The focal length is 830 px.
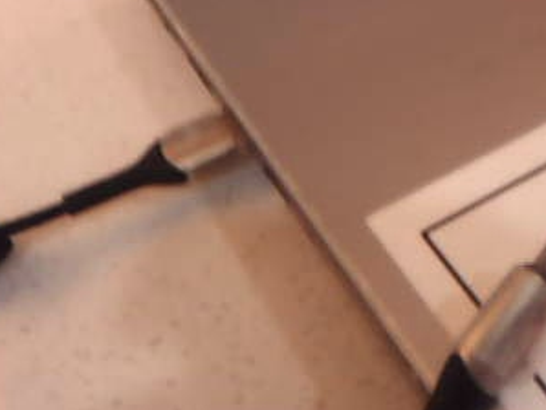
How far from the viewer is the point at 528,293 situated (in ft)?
0.432

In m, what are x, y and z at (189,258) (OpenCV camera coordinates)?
(-0.018, 0.012, 0.184)

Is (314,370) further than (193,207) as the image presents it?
No

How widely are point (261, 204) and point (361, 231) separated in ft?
0.134

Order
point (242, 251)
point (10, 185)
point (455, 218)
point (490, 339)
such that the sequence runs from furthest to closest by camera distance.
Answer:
point (10, 185), point (242, 251), point (455, 218), point (490, 339)

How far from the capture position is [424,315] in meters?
0.141

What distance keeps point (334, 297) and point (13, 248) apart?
0.077 metres

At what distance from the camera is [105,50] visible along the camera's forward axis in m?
0.234

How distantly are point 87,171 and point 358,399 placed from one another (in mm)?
91

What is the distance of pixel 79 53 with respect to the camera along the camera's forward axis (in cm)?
23.5

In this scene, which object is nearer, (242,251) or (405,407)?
(405,407)

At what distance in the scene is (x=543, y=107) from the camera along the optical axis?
0.537ft

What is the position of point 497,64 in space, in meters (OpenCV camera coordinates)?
(0.048, -0.030, 0.173)

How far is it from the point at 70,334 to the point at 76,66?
0.086 meters

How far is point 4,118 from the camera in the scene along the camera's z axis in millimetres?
224

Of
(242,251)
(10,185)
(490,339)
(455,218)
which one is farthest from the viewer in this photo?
(10,185)

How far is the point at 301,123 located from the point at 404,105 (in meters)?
0.022

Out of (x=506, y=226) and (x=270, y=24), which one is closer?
(x=506, y=226)

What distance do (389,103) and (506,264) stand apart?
4.6 cm

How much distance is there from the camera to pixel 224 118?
190mm

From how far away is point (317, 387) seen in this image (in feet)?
0.525

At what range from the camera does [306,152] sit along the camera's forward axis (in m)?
0.168

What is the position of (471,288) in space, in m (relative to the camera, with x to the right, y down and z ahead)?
(0.034, 0.014, 0.142)
